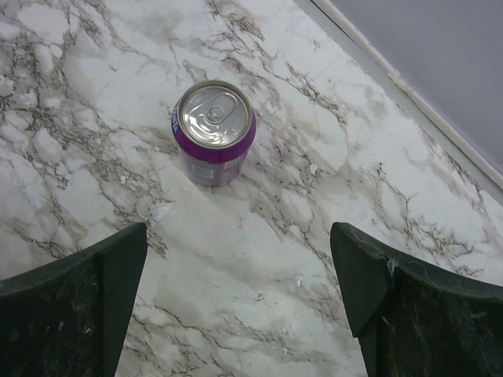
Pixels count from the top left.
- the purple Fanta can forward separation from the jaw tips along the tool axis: 100 millimeters
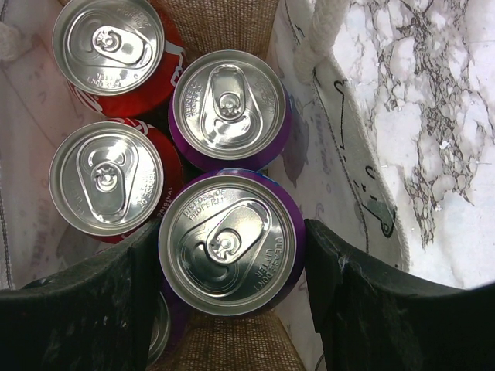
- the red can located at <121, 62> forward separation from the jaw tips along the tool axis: 58 millimeters
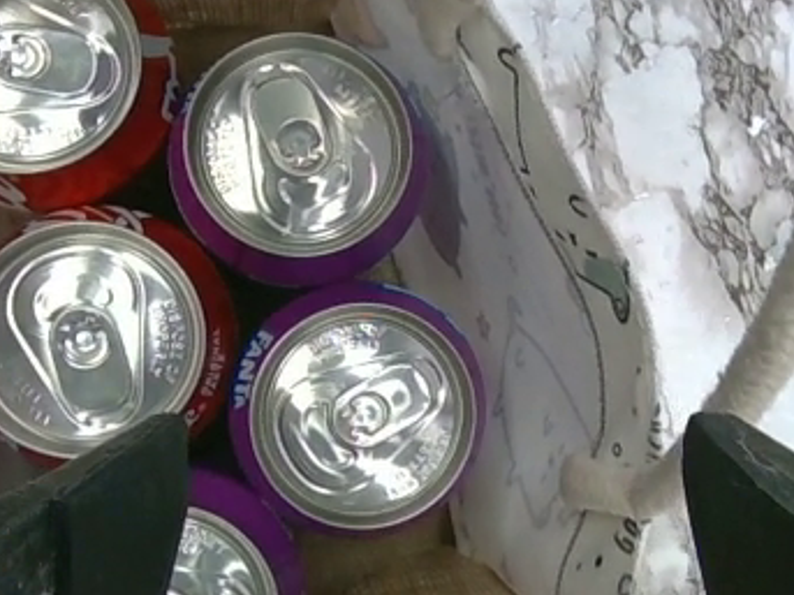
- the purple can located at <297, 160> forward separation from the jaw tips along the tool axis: 87 millimeters
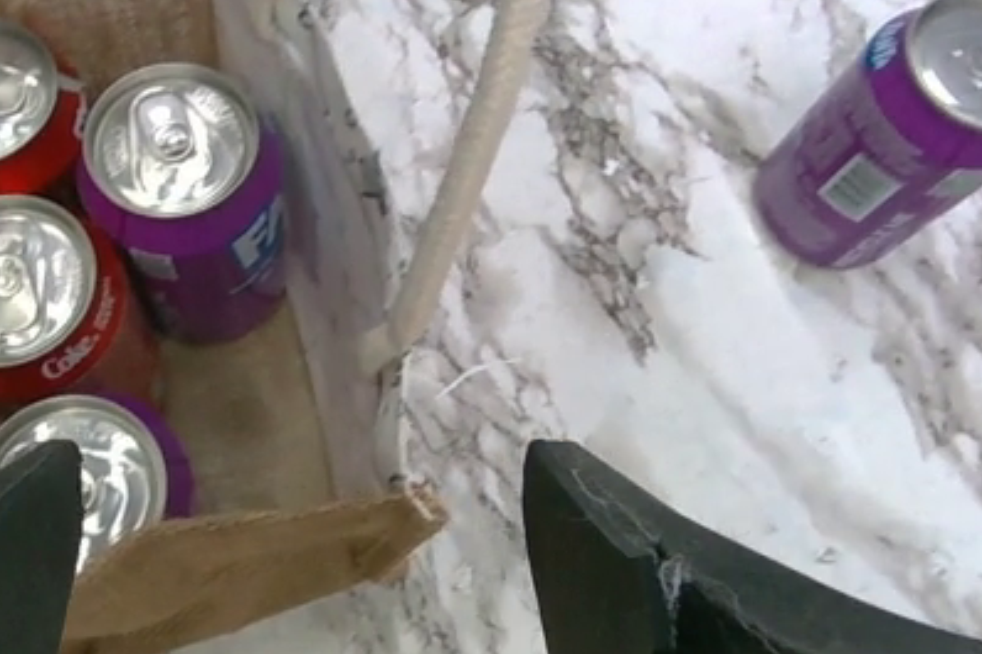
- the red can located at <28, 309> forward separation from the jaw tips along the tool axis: 106 millimeters
